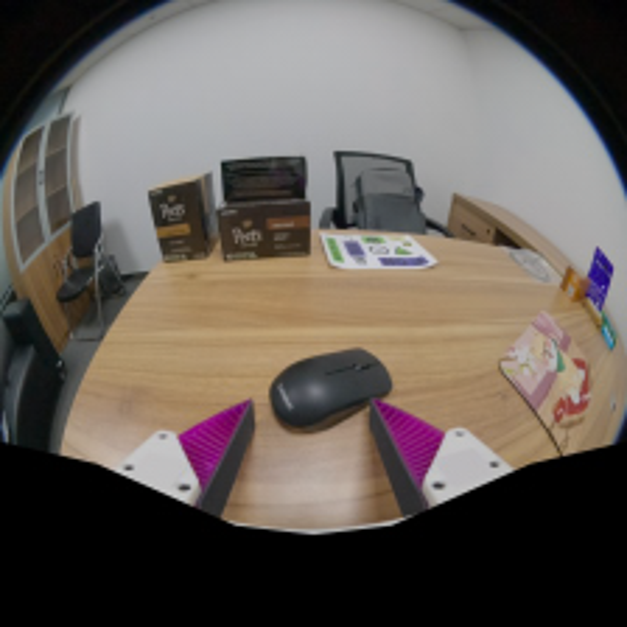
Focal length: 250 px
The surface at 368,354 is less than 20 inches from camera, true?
yes
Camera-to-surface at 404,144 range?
47.7 inches
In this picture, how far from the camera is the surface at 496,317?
11.6 inches
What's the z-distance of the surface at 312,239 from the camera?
18.0 inches
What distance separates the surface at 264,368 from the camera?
9.1 inches
